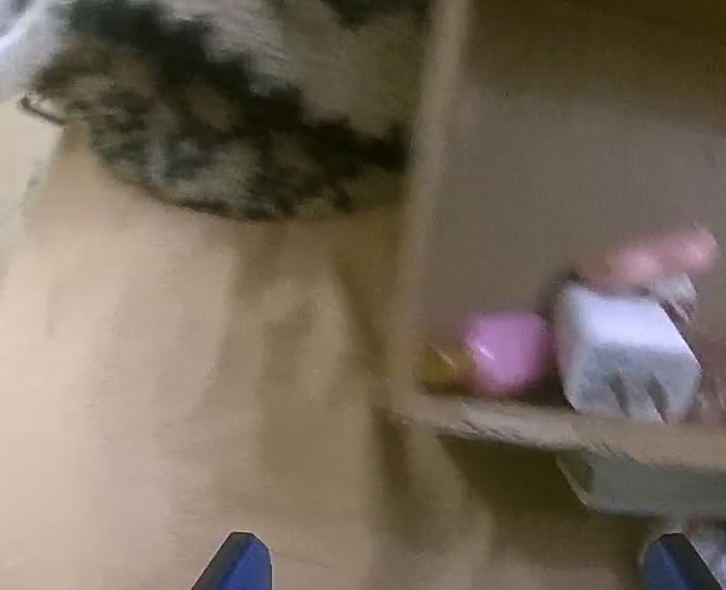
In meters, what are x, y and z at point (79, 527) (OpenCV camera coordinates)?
(-0.111, 0.082, 0.196)

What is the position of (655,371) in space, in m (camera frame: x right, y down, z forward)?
(0.089, 0.022, 0.166)

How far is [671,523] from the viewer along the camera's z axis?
173mm

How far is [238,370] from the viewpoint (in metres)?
0.217

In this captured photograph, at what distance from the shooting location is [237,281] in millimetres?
234

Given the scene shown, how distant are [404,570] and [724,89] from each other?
238mm

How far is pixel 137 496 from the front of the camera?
199 millimetres

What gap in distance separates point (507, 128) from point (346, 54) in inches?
2.75

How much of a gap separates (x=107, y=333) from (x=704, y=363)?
23.8 cm

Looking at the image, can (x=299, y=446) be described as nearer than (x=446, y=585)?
No

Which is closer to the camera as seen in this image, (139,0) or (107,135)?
(139,0)

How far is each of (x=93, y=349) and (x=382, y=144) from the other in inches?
5.59

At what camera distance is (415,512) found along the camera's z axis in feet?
0.615

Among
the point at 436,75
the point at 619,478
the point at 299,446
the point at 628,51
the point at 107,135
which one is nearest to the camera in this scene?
the point at 436,75

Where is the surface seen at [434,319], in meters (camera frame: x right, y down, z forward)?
(0.026, 0.009, 0.216)

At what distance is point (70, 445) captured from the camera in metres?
0.212

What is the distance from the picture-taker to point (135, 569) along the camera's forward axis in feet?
0.611

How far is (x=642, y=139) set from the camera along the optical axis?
0.720ft

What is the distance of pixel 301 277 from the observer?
232 millimetres

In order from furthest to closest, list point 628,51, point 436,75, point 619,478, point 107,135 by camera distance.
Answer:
point 107,135 > point 628,51 > point 619,478 > point 436,75

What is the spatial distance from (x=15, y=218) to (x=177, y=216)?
820 millimetres

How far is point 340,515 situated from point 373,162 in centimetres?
13.3
